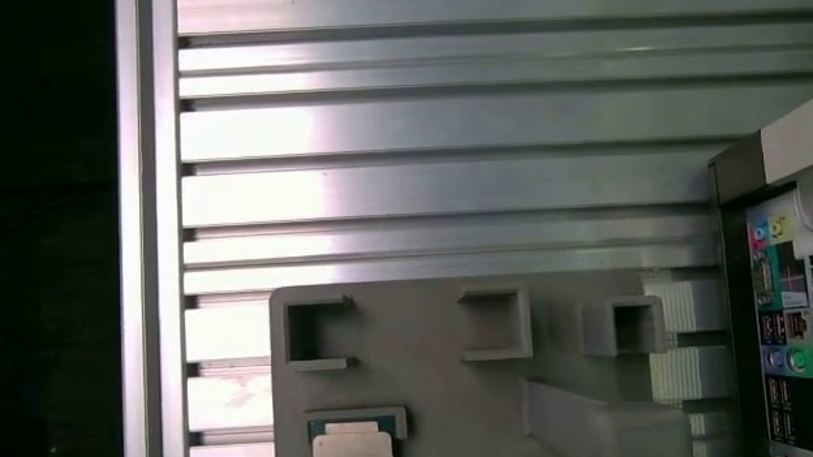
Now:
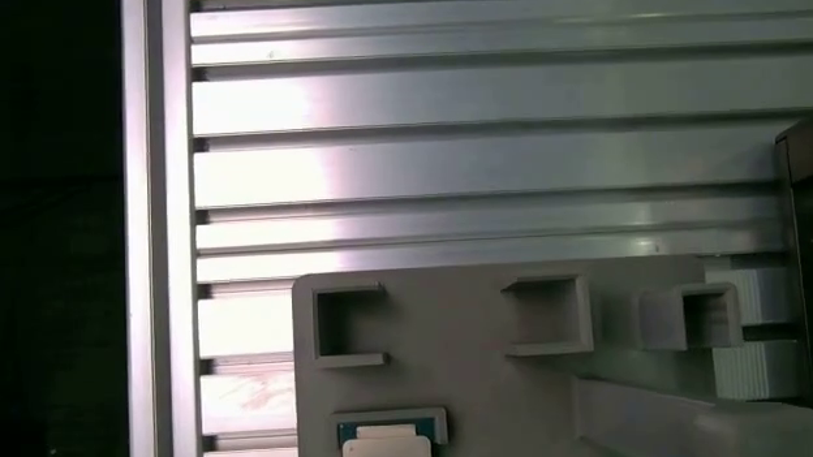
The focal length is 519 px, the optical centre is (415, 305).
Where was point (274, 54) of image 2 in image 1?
[256, 86]
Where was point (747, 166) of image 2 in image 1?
[683, 188]
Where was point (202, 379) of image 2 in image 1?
[189, 381]
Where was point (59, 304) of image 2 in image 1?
[58, 306]
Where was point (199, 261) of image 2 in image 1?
[187, 274]
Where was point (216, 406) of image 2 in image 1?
[202, 405]
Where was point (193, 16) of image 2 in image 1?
[181, 52]
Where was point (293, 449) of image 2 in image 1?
[270, 444]
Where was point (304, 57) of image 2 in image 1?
[286, 90]
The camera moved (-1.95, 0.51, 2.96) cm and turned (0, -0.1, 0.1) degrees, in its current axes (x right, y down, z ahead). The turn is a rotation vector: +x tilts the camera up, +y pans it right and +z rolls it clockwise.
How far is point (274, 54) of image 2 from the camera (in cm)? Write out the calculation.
Same point in image 1: (256, 86)
Lens distortion: small
Corrected for the turn = (256, 86) rotated by (0, 0.1, -0.1) degrees = (257, 86)
Shift in y = 86 - 54 = 32 px
Pixels from centre = 86 - 305 = -219 px
Depth = (focal length × move down - pixels from centre × move ahead) / shift = (519 × 0.51 - (-219) × 2.96) / 32 = (264.69 - (-648.24)) / 32 = 912.93 / 32 = 28.5 cm
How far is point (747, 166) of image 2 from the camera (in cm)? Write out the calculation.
Same point in image 1: (683, 188)
Lens distortion: small
Corrected for the turn = (683, 188) rotated by (0, 0.1, -0.1) degrees = (684, 187)
Shift in x = 684 - 747 = -63 px
Pixels from centre = 684 - 415 = 269 px
Depth = (focal length × move right - pixels from centre × move ahead) / shift = (519 × (-1.95) - 269 × 2.96) / (-63) = (-1012.05 - 796.24) / (-63) = -1808.29 / (-63) = 28.7 cm
